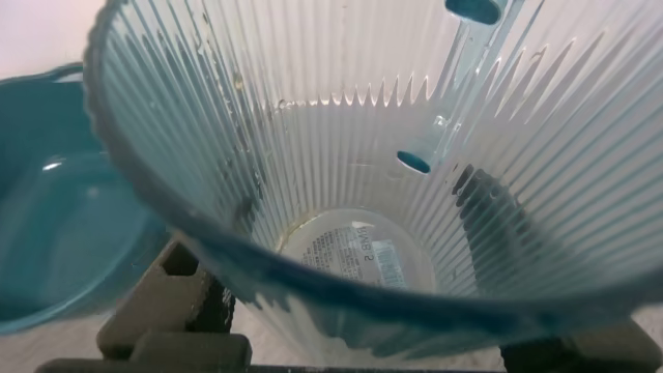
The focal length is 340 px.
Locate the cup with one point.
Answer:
[352, 207]

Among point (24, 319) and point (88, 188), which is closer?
point (24, 319)

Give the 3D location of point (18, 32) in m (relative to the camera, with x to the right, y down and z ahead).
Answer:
(-0.263, -0.133, 0.282)

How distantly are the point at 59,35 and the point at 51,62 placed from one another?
0.03m

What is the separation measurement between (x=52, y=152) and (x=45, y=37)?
10.1 cm

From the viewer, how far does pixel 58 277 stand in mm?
263

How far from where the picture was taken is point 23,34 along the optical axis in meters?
0.28

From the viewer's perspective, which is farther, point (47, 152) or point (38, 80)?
point (47, 152)

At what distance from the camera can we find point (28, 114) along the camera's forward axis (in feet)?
0.96

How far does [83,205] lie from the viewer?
0.990 feet

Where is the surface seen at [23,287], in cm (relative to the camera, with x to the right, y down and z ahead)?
(-23.7, 7.5, 25.8)

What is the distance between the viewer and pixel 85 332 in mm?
240

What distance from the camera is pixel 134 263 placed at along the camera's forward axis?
20.0 cm

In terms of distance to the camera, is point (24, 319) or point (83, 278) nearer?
point (24, 319)

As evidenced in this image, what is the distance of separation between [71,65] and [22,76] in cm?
3.8

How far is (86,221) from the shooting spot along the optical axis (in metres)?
0.29

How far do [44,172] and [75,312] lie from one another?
213 mm

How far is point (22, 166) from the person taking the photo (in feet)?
1.00
